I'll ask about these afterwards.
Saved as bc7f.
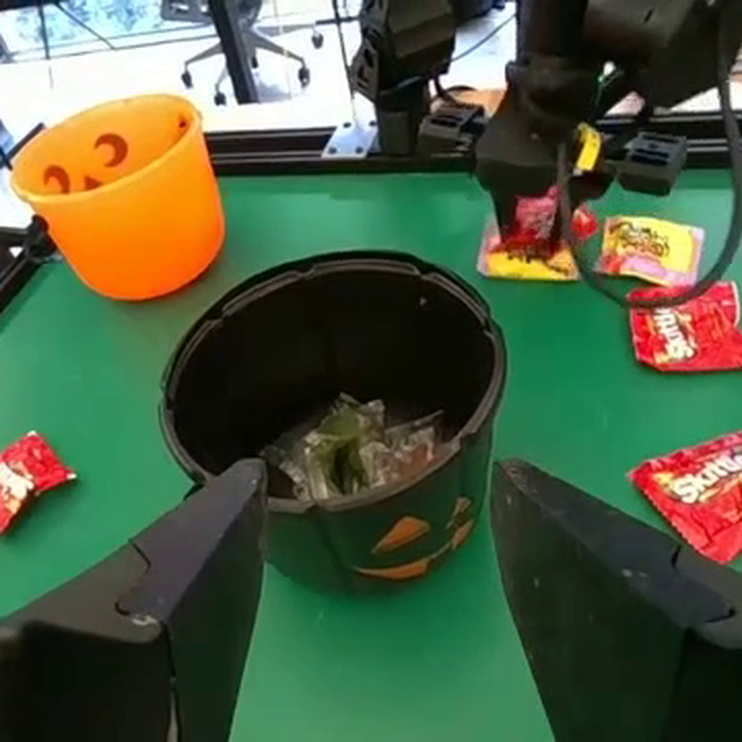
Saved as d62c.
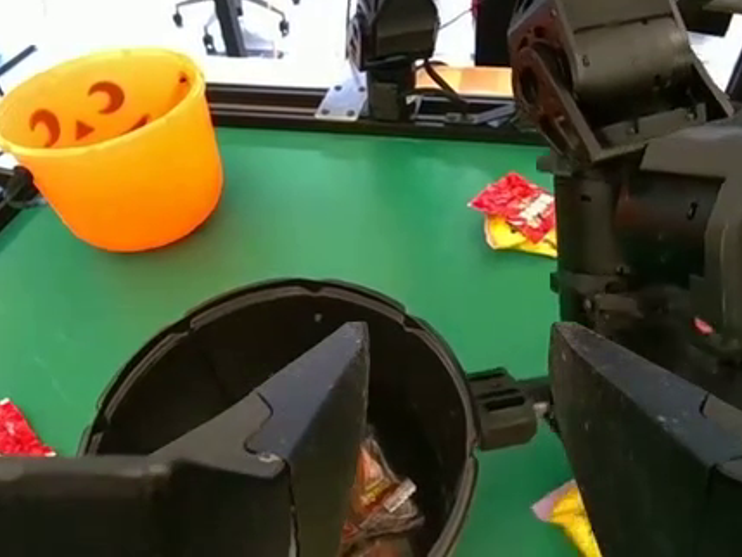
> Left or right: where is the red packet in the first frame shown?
left
